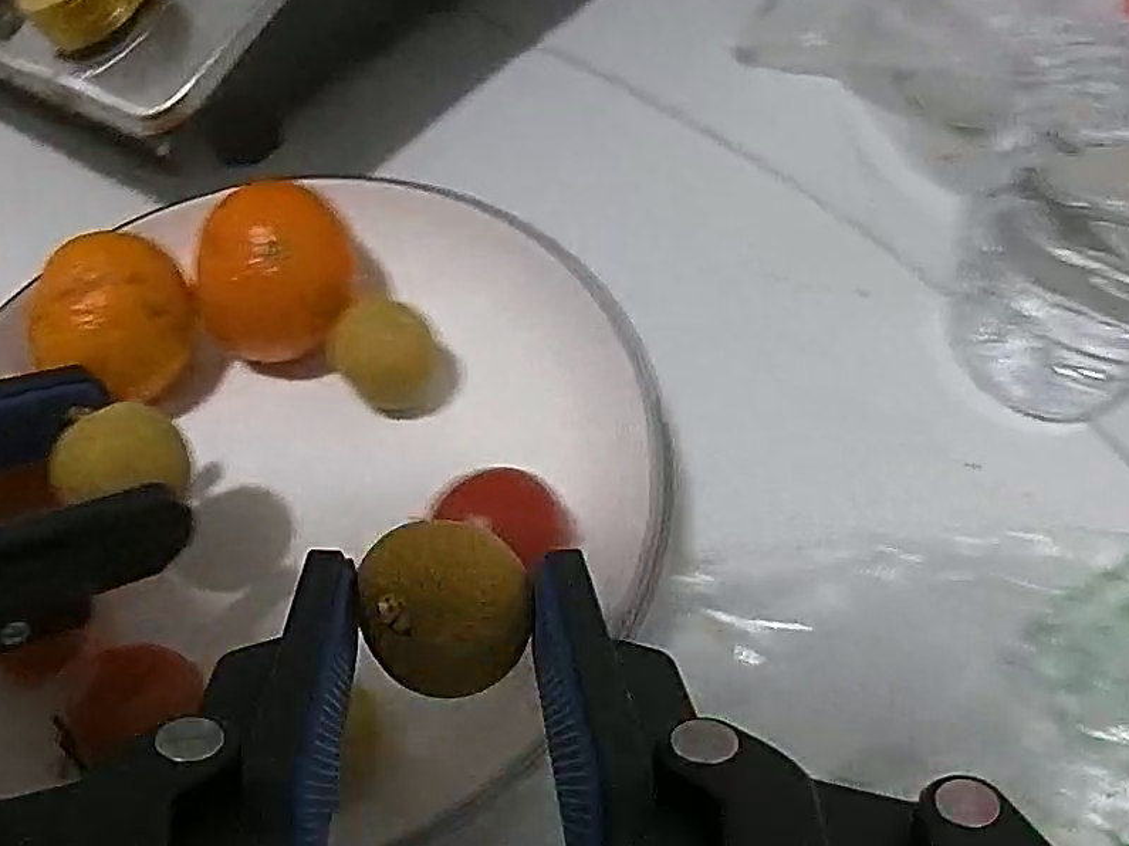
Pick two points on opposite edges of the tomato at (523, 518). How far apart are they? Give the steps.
True size ≈ 2.4 cm
Endpoints: (457, 482), (570, 544)
Apparent size = √((570 - 457)² + (544 - 482)²) = 129 px
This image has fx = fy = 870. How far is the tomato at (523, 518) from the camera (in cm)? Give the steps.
Depth = focal length × true size / apparent size = 870 × 2.4 / 129 = 16.2 cm
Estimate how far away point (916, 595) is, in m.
0.154
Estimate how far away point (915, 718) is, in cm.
13.7
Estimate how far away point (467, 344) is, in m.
0.210
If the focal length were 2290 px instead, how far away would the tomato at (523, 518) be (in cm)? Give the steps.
Depth = focal length × true size / apparent size = 2290 × 2.4 / 129 = 42.6 cm
